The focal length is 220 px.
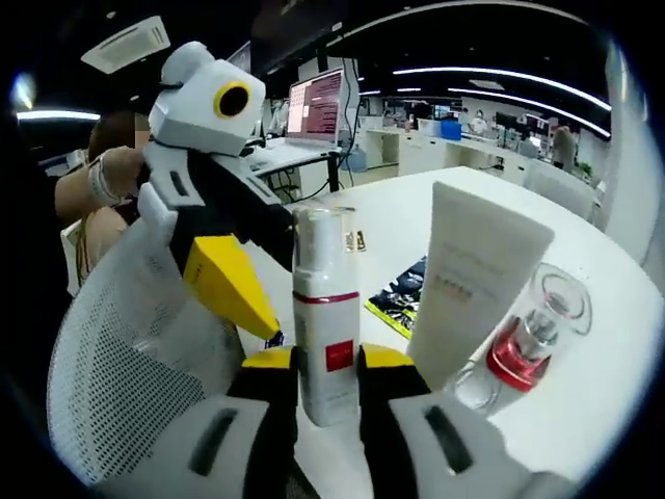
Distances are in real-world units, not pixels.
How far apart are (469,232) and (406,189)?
0.592m

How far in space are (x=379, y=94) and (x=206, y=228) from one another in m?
6.012

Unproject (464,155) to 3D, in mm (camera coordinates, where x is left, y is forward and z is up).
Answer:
(-1848, 2388, 1276)

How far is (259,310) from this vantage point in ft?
0.268

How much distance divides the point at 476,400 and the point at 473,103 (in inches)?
233.55

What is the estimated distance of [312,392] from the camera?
0.309 ft

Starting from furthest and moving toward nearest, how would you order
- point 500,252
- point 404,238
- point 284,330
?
point 404,238 > point 284,330 > point 500,252

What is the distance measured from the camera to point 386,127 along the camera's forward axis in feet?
10.638

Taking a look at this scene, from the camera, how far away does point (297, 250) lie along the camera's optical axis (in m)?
0.096

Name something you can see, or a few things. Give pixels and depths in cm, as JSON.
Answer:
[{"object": "white squeeze tube", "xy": [473, 281], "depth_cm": 8.4}, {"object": "white pump bottle", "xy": [324, 312], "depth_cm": 9.1}]

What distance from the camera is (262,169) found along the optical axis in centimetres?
46.0

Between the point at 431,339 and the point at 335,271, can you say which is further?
the point at 431,339

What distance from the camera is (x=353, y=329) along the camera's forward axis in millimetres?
97

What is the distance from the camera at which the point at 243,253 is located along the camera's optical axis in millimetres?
89

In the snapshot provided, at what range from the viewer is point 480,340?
0.085 metres

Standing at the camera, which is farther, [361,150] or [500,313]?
[361,150]

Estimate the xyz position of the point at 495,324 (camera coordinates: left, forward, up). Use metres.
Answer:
(-0.078, 0.077, -0.036)

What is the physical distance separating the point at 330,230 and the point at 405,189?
0.602m
